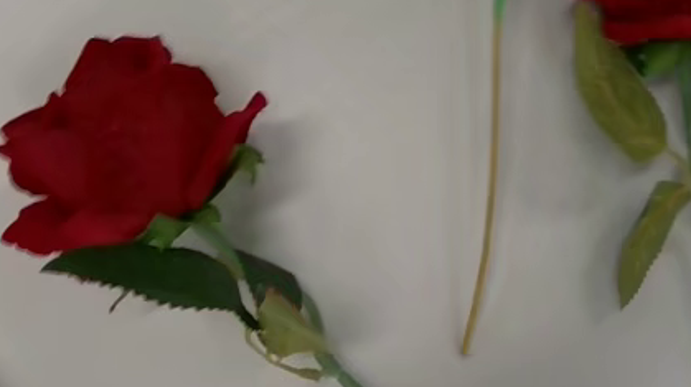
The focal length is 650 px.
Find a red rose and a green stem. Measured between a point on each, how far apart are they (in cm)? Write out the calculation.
Red rose: pixel (127, 134), depth ≈ 20.0 cm
Green stem: pixel (685, 74), depth ≈ 29.3 cm
Difference in the image plane ≈ 21.8 cm
Depth difference = 29.3 − 20.0 = 9.3 cm
Straight-line distance = √(difference in the image plane² + depth difference²) = √(21.8² + 9.3²) = 23.7 cm
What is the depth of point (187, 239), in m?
0.231
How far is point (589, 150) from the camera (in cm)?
29.0
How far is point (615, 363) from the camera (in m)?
0.288
